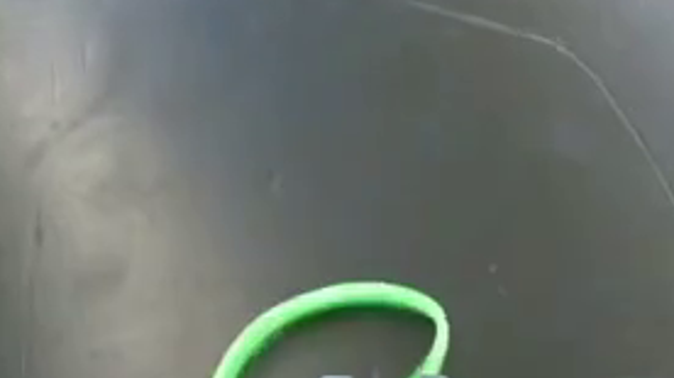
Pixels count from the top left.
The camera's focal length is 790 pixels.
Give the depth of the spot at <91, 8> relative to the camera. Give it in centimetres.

roughly 15.5 centimetres

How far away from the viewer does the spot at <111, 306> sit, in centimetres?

roughly 12.8 centimetres

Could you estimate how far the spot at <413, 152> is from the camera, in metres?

roughly 0.133 metres

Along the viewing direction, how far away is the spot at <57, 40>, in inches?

roughly 6.0 inches

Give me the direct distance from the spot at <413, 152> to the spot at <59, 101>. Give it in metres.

roughly 0.065 metres

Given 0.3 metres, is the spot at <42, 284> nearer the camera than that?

yes

